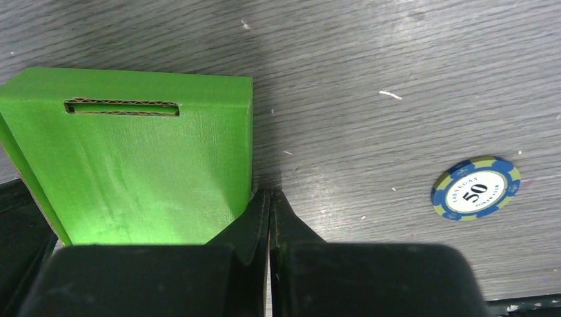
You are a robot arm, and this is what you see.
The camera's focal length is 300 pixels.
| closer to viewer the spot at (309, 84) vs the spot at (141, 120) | the spot at (141, 120) |
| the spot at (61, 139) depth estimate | 10 cm |
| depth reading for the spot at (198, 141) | 10 cm |
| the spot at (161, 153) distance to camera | 10 cm |
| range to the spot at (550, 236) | 17 cm |
